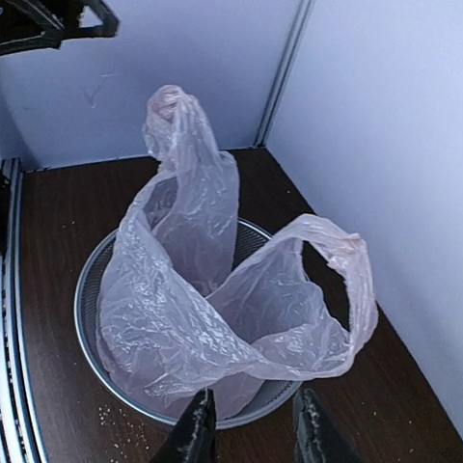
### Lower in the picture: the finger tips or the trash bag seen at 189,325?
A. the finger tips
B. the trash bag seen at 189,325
A

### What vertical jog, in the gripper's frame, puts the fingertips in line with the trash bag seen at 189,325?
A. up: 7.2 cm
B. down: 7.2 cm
B

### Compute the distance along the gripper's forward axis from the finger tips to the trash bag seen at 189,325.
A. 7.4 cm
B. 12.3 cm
B

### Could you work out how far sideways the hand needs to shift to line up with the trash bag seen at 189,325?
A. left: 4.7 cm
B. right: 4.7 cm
A

